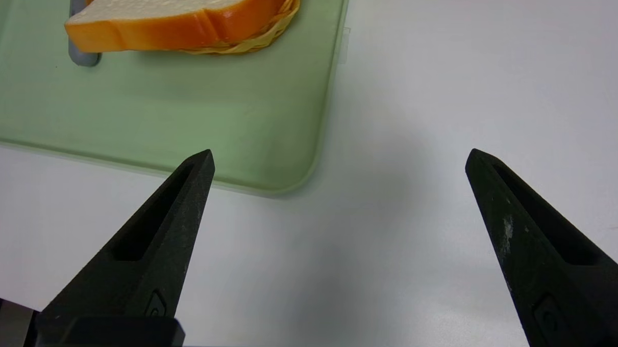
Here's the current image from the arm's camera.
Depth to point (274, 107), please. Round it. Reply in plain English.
Seen from the camera, point (274, 107) lies at a depth of 26 centimeters.

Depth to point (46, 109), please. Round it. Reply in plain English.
Seen from the camera, point (46, 109) lies at a depth of 33 centimeters.

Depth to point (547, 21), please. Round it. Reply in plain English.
Seen from the camera, point (547, 21) lies at a depth of 22 centimeters.

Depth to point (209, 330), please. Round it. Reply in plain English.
Seen from the camera, point (209, 330) lies at a depth of 25 centimeters.

